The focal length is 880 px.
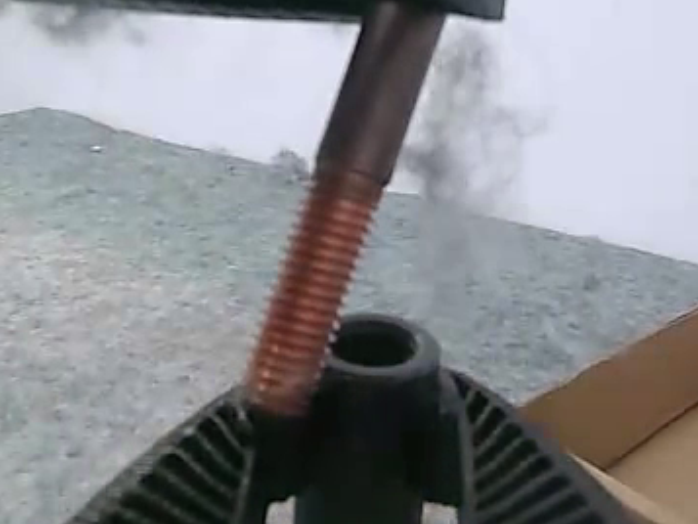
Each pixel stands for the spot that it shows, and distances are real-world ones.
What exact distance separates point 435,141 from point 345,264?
0.417 metres

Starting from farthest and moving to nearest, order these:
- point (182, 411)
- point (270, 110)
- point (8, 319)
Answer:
point (270, 110), point (8, 319), point (182, 411)

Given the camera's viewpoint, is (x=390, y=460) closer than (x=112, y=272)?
Yes

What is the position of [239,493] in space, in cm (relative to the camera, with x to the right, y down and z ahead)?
(-1.2, 2.5, 10.0)

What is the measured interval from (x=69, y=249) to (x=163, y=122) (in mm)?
214

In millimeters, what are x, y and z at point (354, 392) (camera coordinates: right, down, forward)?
(1, 17, 114)

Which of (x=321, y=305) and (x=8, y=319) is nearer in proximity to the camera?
(x=321, y=305)

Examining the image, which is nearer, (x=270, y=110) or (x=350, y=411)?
(x=350, y=411)

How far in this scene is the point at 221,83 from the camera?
59.9 cm

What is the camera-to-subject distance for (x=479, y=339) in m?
0.363

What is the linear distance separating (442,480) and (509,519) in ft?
0.079

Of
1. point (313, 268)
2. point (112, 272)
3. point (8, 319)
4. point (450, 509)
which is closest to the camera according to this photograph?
point (313, 268)

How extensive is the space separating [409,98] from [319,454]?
4.9cm

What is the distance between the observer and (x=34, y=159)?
0.596m

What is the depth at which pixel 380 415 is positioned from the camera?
0.115m

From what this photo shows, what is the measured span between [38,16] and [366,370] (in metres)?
0.651

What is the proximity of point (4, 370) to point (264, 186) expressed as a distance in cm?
23.4

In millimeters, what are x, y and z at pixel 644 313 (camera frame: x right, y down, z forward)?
(131, 23, 384)

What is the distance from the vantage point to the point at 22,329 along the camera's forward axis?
371 millimetres

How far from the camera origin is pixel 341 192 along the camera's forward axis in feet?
0.342

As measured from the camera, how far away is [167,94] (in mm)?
632

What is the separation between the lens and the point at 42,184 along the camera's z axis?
546 mm

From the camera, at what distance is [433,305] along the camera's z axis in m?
0.391
